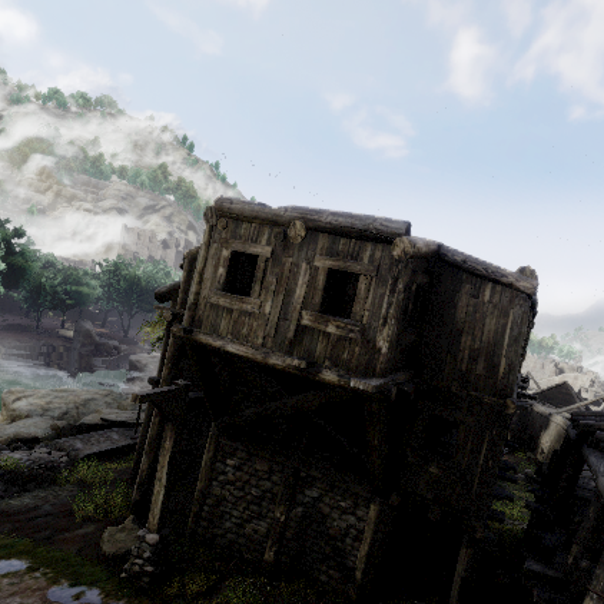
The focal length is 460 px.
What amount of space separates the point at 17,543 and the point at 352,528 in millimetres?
8318

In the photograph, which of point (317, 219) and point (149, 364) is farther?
point (149, 364)

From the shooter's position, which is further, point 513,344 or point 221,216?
point 221,216

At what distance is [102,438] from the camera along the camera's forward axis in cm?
2293

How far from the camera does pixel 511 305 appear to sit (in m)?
9.72

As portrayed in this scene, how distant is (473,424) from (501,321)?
2.38 meters

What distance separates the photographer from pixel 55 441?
846 inches

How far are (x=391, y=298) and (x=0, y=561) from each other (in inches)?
413

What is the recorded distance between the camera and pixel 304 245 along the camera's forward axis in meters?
9.62

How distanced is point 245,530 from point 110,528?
350 centimetres

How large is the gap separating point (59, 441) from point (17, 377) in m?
26.4

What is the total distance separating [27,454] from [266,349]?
49.0 ft

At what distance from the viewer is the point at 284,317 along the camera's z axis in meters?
9.61

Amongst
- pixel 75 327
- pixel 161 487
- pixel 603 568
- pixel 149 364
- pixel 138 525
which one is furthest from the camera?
pixel 75 327

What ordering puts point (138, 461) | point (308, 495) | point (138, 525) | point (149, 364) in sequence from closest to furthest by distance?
point (308, 495)
point (138, 525)
point (138, 461)
point (149, 364)

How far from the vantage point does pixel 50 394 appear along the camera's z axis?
96.6 ft

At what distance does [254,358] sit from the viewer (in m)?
9.68

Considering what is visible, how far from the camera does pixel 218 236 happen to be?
34.8 ft

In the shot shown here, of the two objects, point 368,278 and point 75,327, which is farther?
point 75,327

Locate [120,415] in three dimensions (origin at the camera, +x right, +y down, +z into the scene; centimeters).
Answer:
(-1041, 682, 2736)

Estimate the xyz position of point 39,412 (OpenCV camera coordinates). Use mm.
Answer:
(-14993, 6624, 27604)

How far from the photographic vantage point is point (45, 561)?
10590 millimetres

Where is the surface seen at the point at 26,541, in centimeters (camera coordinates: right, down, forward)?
(-686, 609, 1158)
